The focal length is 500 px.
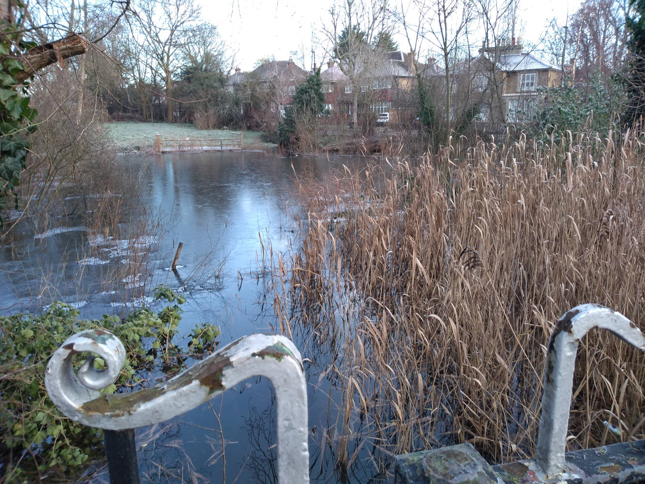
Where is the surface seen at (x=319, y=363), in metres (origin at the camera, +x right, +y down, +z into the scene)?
(-0.02, 0.92, 3.79)

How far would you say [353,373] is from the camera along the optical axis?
9.86ft

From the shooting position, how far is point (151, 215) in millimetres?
7461

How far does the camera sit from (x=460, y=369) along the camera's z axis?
9.29 feet

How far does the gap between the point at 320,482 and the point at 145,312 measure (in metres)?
1.99

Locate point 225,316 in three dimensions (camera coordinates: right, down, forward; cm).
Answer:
(-90, 69, 467)

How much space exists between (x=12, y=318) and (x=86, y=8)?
3.21 metres

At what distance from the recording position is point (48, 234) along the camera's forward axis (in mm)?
7695

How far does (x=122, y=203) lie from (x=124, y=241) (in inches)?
91.0

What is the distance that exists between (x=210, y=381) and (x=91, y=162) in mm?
9431

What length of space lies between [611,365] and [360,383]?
1.44m

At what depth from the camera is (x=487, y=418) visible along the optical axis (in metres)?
2.60

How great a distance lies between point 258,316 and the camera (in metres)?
4.68

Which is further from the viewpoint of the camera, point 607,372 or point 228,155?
point 228,155

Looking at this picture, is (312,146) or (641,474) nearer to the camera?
(641,474)

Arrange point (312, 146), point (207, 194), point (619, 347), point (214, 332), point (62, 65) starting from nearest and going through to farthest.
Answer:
point (619, 347), point (62, 65), point (214, 332), point (207, 194), point (312, 146)

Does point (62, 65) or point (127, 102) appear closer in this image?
point (62, 65)

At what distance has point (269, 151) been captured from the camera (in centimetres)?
2161

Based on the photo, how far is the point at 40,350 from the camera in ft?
9.00

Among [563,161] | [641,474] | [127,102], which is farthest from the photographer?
[127,102]

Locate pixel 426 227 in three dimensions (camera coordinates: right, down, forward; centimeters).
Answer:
(87, -12, 416)

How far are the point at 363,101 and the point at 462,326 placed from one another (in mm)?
21319

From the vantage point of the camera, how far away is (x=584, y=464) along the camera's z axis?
119cm
